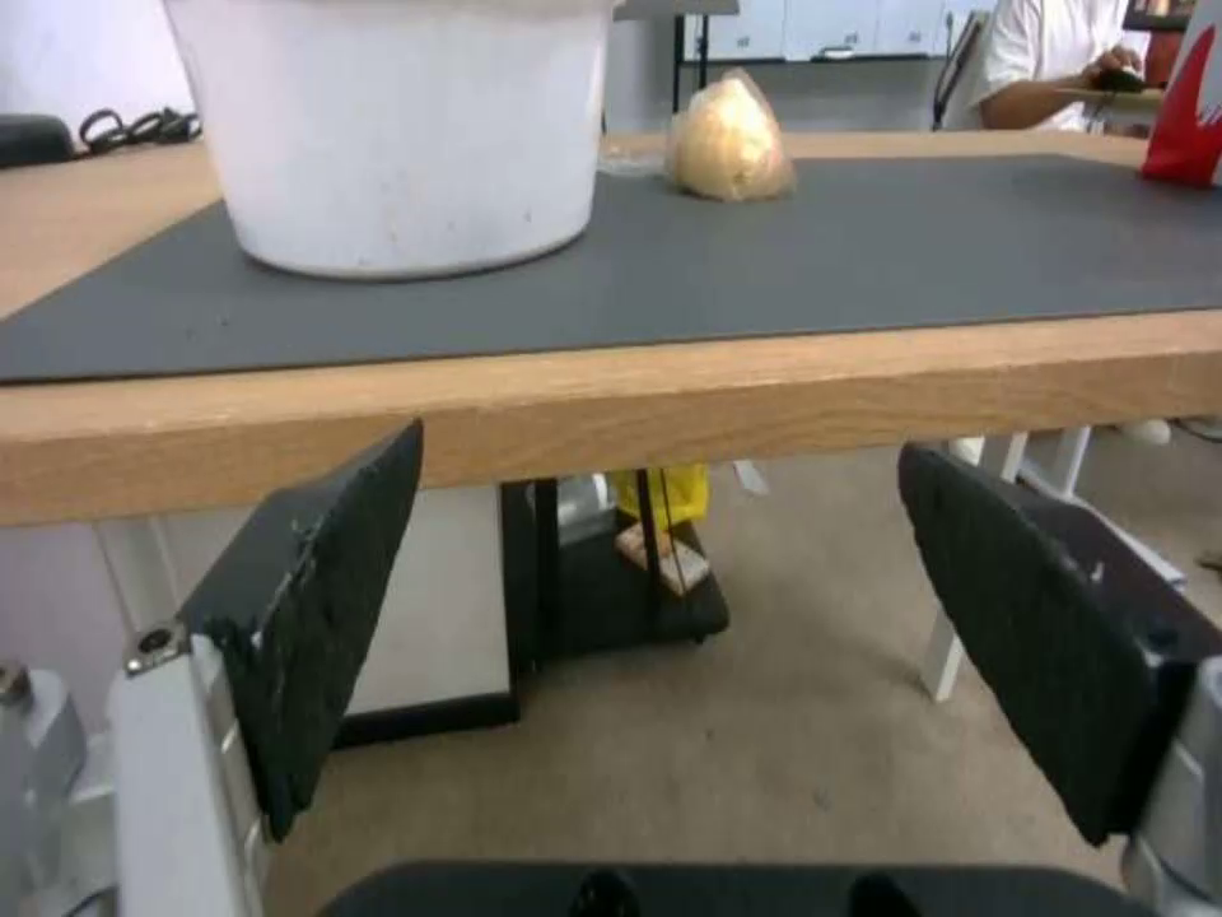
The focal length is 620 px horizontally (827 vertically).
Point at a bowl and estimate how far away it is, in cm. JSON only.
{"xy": [396, 127], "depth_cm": 25.8}
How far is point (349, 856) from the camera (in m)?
0.945
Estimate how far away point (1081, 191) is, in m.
0.503
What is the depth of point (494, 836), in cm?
97.1
